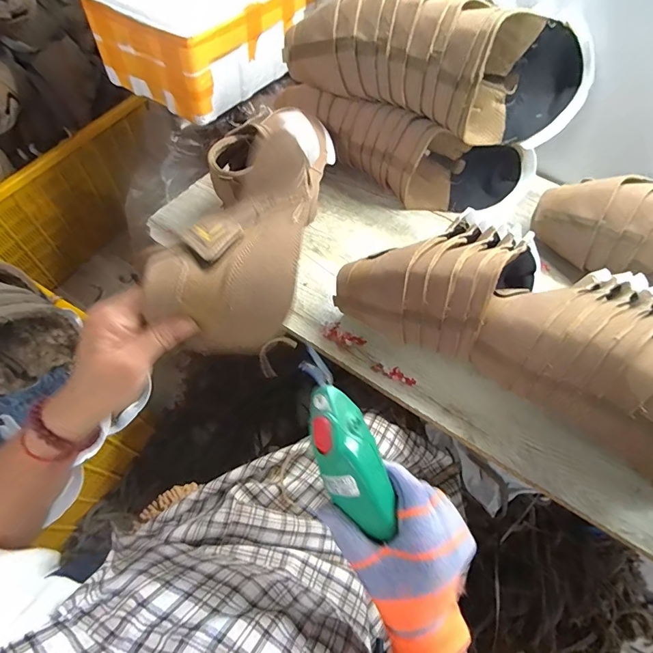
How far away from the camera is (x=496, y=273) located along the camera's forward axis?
0.49 meters

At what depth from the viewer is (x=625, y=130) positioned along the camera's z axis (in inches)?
27.83

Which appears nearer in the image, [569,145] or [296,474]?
[296,474]

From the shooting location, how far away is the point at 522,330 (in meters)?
0.49

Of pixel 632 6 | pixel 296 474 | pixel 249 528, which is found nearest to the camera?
pixel 249 528

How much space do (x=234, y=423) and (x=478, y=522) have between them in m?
0.66

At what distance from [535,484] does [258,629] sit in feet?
1.38

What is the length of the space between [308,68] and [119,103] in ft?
2.38

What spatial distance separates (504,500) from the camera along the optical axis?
0.94m

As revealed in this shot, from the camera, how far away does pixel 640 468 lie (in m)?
0.49

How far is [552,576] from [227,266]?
1031mm

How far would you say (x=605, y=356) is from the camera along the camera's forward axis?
18.07 inches

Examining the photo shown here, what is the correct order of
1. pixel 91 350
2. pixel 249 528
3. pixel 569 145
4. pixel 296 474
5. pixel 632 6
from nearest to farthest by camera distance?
pixel 91 350 < pixel 249 528 < pixel 296 474 < pixel 632 6 < pixel 569 145

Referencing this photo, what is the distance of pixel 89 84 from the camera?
1.04m

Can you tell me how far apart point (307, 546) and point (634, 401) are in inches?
16.87

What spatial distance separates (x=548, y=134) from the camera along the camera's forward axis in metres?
0.69

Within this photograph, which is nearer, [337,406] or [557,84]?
[337,406]

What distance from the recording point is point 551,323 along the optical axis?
1.576 feet

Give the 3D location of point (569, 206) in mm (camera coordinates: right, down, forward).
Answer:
(412, -203, 669)

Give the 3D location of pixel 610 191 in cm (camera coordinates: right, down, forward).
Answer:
(45.4, -21.6, 63.1)

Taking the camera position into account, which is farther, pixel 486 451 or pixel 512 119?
pixel 512 119

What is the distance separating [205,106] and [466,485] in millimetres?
1007

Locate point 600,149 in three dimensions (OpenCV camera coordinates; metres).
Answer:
(0.514, -0.331, 0.739)
